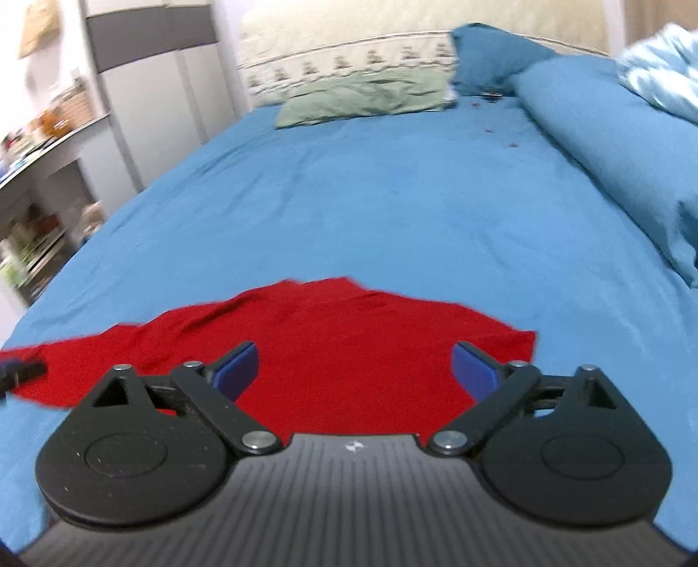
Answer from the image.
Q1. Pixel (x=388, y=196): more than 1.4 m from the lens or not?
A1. Nope

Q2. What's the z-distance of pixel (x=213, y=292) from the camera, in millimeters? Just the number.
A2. 427

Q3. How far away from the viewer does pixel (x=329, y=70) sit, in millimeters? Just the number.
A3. 1130

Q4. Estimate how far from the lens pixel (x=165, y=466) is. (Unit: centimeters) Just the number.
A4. 4.7

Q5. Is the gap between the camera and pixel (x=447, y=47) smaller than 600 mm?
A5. Nope

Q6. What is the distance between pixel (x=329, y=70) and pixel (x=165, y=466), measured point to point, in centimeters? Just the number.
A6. 141.8

